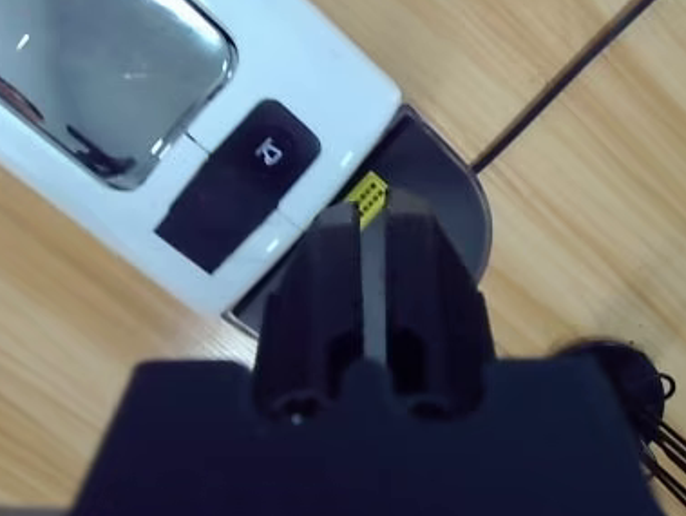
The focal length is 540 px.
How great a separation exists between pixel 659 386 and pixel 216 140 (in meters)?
0.404

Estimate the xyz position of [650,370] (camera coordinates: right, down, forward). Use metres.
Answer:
(0.232, 0.085, 0.400)

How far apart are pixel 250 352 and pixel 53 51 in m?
0.281

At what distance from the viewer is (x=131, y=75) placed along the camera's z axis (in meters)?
0.133

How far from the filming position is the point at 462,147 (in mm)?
362

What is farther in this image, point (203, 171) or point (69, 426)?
point (69, 426)

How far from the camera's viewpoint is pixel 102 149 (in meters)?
0.139

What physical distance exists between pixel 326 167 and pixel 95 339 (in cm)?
29.9

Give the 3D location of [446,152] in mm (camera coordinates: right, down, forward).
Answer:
(38, -39, 195)

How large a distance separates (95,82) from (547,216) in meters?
0.319

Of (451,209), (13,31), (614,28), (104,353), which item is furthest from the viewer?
(104,353)

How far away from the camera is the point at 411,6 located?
1.116ft

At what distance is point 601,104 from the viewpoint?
0.360 m

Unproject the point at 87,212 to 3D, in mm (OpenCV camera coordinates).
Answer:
(-69, -12, 149)

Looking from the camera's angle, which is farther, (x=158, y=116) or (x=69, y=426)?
(x=69, y=426)

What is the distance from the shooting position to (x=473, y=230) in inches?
7.95

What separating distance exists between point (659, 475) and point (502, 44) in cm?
36.1

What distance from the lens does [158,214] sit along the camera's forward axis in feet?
0.473

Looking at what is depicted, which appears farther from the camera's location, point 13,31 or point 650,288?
point 650,288

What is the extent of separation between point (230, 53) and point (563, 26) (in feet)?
0.960

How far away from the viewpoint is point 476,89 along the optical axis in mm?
354

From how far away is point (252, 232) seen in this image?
0.143m

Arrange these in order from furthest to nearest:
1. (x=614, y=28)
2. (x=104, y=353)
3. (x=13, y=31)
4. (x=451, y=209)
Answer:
(x=104, y=353) → (x=614, y=28) → (x=451, y=209) → (x=13, y=31)
